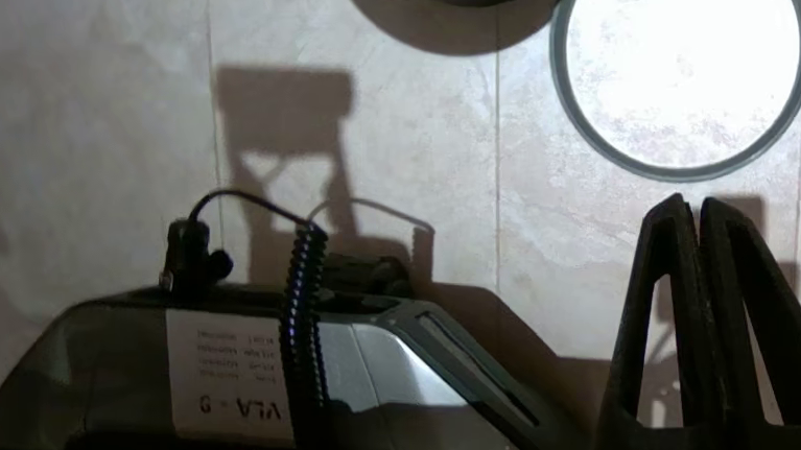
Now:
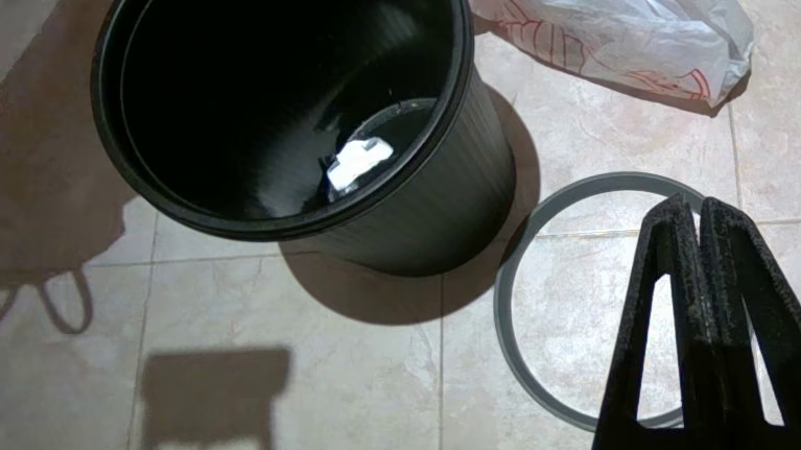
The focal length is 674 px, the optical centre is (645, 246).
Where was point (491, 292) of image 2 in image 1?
[547, 31]
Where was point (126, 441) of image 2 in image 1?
[214, 144]
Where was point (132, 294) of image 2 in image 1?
[191, 3]
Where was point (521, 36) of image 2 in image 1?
out of view
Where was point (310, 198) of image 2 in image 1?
out of view
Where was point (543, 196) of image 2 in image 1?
out of view
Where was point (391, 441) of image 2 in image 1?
[452, 166]
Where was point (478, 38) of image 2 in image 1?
out of view
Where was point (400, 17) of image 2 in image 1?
out of view
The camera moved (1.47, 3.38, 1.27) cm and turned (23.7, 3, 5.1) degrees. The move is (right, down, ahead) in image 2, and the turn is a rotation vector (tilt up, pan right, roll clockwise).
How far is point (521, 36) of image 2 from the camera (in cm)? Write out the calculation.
In image 1: out of view, so can't triangulate
Estimated depth ≈ 69.6 cm
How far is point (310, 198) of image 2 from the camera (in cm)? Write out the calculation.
In image 1: out of view, so can't triangulate
Estimated depth ≈ 66.5 cm
